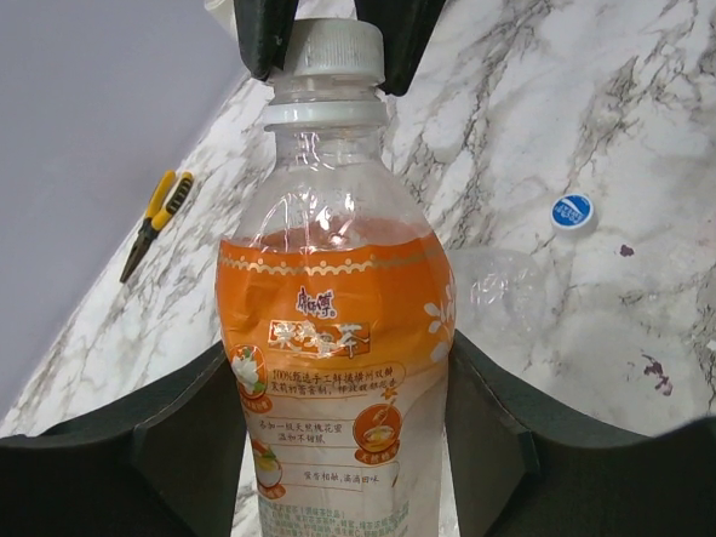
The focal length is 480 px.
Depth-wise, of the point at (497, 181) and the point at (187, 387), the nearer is the point at (187, 387).
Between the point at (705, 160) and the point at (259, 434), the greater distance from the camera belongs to the point at (705, 160).
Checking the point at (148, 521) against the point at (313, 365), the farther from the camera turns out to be the point at (313, 365).
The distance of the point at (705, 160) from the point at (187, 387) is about 0.350 meters.
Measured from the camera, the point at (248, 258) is 0.109 meters away.
